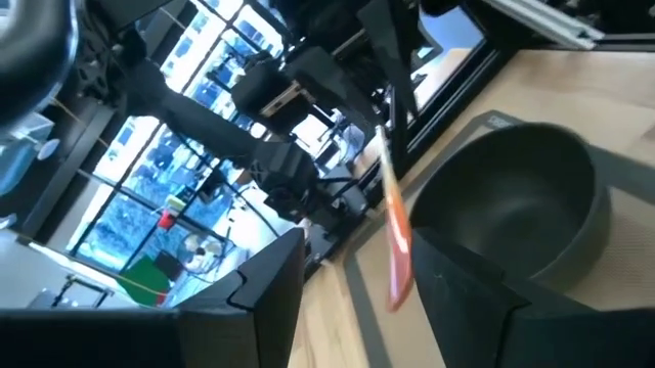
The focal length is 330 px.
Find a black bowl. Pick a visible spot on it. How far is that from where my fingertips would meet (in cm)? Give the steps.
Where the fingertips would meet: at (360, 245), depth ≈ 11.0 cm
Black bowl: at (513, 199), depth ≈ 29.4 cm
Forward = object depth - fingertip depth = 29.4 - 11.0 = 18.4 cm
Right of the fingertips ≈ 15.4 cm
Down from the fingertips ≈ -0.8 cm
Total distance = sqrt(forward^2 + right^2 + down^2) = sqrt(18.4^2 + 15.4^2 + (-0.8)^2) = 24.0 cm
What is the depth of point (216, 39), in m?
3.720
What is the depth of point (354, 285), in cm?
44.5
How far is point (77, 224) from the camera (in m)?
4.369
